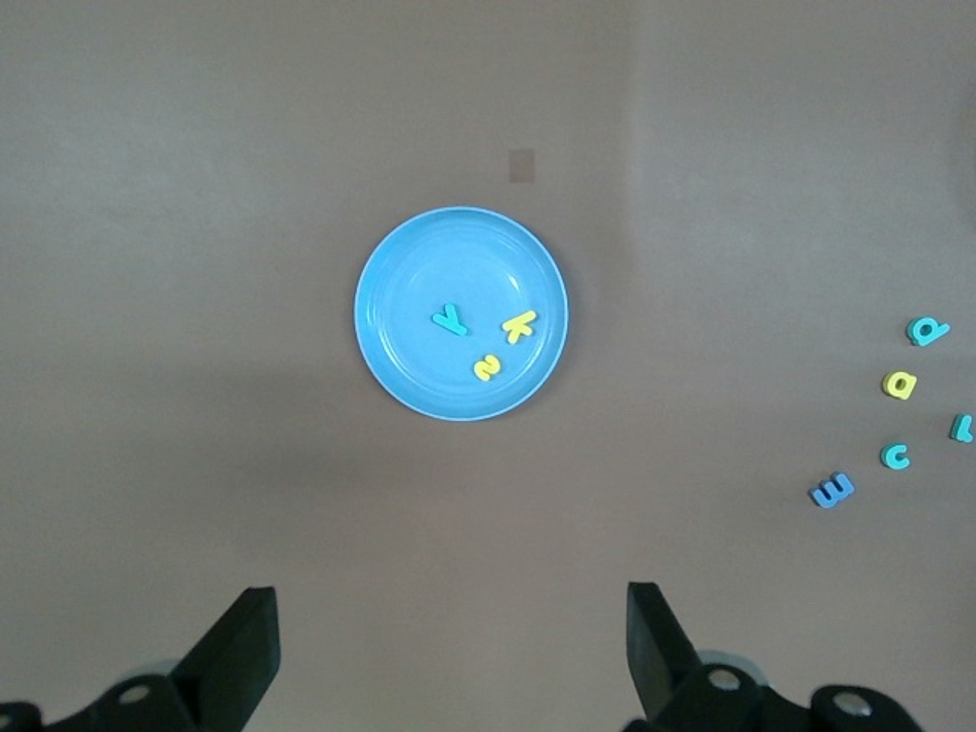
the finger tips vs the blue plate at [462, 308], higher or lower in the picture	lower
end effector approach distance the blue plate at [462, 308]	40.8 cm
